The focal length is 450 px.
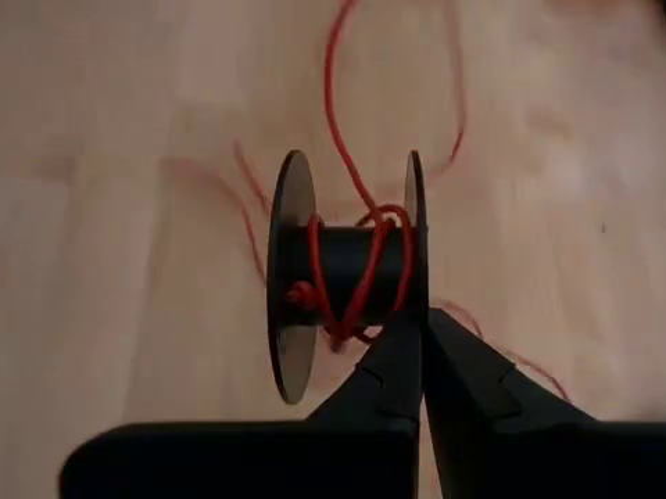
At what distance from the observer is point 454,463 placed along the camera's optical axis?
73 millimetres

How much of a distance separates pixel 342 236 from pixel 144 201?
177 mm

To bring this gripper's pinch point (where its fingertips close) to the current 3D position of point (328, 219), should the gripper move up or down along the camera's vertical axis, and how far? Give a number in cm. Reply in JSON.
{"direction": "up", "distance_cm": 3.7}

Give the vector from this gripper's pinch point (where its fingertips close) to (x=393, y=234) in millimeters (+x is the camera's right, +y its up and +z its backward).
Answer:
(-6, 23, -9)

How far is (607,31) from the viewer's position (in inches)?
16.67

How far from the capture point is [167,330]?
0.236 meters

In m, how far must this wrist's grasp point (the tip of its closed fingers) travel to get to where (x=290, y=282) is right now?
0.034

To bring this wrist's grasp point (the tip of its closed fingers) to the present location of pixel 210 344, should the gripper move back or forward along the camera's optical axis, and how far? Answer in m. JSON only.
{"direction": "forward", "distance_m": 0.130}

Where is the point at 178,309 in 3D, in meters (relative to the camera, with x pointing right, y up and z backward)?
(-0.079, -0.031, -0.241)

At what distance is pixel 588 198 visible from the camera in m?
0.334

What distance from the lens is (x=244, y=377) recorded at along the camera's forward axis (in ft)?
0.771

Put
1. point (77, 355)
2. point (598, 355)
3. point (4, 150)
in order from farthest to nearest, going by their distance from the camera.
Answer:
point (598, 355)
point (4, 150)
point (77, 355)

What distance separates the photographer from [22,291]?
0.229 m

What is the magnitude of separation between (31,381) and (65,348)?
0.061 feet

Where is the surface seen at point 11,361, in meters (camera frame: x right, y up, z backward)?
(-0.145, -0.051, -0.218)

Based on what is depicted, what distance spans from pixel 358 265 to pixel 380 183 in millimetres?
193

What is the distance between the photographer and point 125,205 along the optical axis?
25.6 centimetres

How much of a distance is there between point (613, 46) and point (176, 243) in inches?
17.43

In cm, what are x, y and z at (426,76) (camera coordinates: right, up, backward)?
(7.3, 13.4, -34.3)

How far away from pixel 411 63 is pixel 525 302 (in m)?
0.201

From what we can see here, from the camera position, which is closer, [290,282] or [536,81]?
[290,282]

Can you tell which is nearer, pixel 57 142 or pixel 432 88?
pixel 57 142

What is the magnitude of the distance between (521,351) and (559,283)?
0.204 ft

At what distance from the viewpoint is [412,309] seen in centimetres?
10.4

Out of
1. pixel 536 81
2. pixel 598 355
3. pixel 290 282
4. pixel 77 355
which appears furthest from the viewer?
pixel 536 81

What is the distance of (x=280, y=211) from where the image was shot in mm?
110

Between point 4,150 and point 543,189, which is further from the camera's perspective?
point 543,189
